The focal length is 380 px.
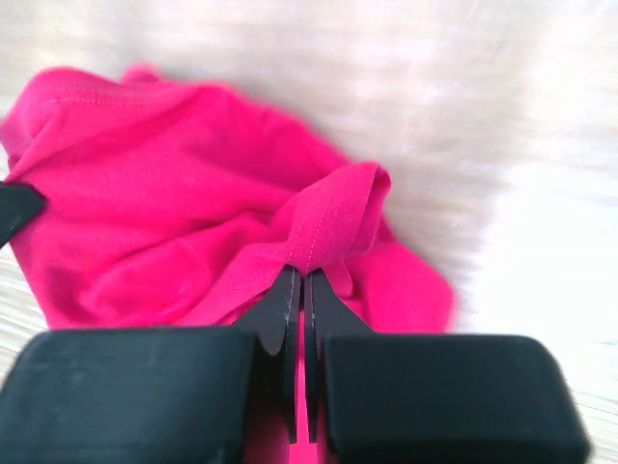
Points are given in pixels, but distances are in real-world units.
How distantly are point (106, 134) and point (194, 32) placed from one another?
5.29 inches

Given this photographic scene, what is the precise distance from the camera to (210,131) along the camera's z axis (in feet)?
0.71

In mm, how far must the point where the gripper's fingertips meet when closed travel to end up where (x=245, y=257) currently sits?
32

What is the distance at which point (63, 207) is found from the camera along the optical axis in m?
0.19

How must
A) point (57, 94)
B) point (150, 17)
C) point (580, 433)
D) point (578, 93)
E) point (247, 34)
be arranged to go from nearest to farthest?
point (580, 433)
point (57, 94)
point (578, 93)
point (247, 34)
point (150, 17)

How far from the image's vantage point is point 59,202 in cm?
18.8

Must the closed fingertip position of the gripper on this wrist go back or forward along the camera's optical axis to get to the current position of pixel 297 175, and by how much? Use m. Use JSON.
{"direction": "forward", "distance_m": 0.086}

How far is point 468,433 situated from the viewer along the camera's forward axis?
0.098 ft

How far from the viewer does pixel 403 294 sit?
0.739 feet

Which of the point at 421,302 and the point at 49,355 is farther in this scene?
the point at 421,302

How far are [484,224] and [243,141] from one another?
156 mm

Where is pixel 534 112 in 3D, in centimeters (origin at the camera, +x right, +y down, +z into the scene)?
(13.2, -7.0, 22.0)

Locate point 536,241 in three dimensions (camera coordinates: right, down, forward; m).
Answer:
(0.136, 0.006, 0.226)

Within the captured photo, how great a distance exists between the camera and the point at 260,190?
218 mm

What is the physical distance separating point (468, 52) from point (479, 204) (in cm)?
9.2

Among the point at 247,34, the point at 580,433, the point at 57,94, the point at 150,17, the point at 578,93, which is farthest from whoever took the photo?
the point at 150,17

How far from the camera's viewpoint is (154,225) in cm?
20.6

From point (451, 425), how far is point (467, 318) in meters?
0.23

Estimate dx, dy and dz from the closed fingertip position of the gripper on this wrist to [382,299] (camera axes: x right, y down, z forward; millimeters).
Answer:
(46, 22, 75)

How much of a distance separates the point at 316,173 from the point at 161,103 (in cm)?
9.6

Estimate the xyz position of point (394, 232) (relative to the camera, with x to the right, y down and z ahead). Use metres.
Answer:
(0.055, 0.001, 0.250)

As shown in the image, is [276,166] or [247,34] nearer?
[276,166]

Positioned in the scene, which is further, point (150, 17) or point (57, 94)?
point (150, 17)

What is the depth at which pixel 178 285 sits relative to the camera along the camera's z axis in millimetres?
212

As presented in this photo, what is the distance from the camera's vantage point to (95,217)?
0.643 feet

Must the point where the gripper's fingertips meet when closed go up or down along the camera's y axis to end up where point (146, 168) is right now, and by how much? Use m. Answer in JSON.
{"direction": "up", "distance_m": 0.051}
